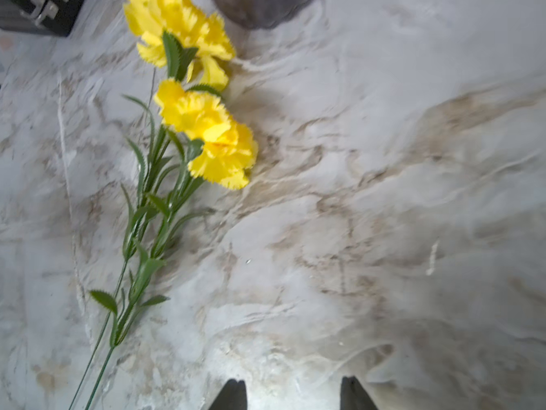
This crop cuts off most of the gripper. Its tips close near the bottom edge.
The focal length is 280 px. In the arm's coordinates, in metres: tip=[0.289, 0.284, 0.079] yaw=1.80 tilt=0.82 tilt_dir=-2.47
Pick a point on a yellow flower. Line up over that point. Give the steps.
Yellow flower: at (196, 115)
Spot straight below the gripper: (341, 364)
Offset right in the image ≈ -0.063 m
Offset up in the image ≈ 0.126 m
Image right, in the arm's axes = (cos(yaw), sin(yaw)) = (cos(1.80), sin(1.80)) = (-0.227, 0.974)
Image up, in the arm's axes = (-sin(yaw), cos(yaw)) = (-0.974, -0.227)
Move = offset right × image right + offset up × image up = -0.063 × (-0.227, 0.974) + 0.126 × (-0.974, -0.227) = (-0.108, -0.090) m
Target = tip + move = (0.289, 0.284) + (-0.108, -0.090) = (0.181, 0.194) m
Length of the move = √((-0.108)² + (-0.090)²) = 0.141 m
Lined up to begin with (within 0.02 m)? 0.141 ≥ 0.02, so no
